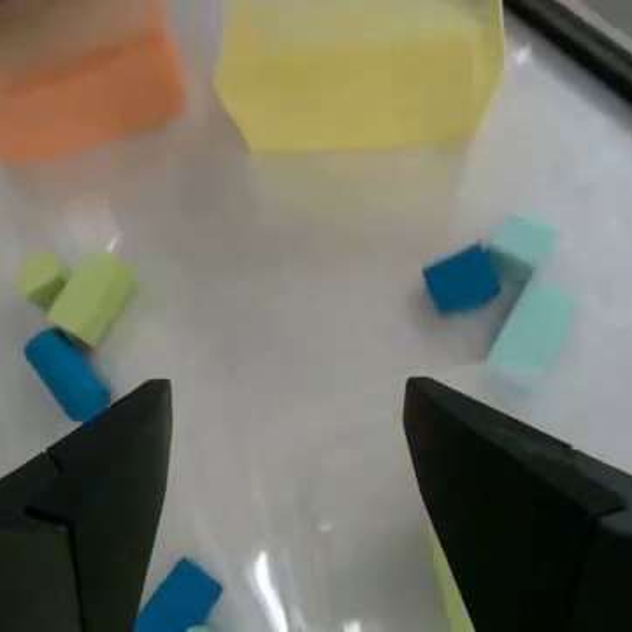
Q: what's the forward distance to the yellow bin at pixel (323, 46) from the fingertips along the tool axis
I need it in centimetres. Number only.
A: 39.4
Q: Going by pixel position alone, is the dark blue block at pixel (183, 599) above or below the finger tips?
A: below
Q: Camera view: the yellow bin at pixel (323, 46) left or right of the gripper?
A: right
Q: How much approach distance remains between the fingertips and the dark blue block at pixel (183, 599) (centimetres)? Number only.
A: 14.2
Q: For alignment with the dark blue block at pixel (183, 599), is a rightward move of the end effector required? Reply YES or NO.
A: NO
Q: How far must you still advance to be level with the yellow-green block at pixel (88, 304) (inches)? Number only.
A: 10.4
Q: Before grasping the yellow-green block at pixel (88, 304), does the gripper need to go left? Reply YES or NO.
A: YES
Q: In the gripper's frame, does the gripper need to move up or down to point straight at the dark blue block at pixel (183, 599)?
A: down
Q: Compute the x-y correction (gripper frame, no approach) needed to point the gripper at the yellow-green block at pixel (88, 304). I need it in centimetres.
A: left: 11.8 / down: 7.3
